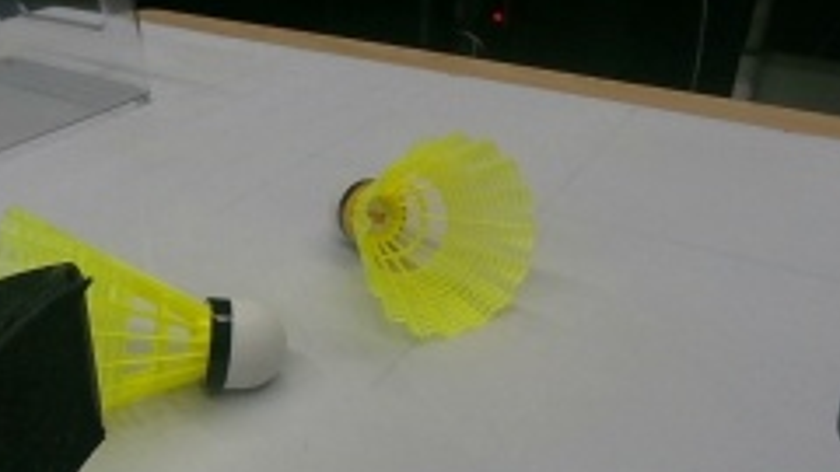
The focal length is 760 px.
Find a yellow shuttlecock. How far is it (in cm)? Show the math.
Position in the image: (435, 218)
Opposite edges: (407, 154), (488, 317)
Size in the image = sqrt((488 - 407)**2 + (317 - 154)**2) = 182 px
Actual size ~ 6.1 cm
Distance = focal length * actual size / size in the image = 760 * 6.1 / 182 = 25.5 cm
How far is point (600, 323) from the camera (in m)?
0.258
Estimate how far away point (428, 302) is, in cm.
25.9
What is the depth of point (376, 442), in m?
0.210
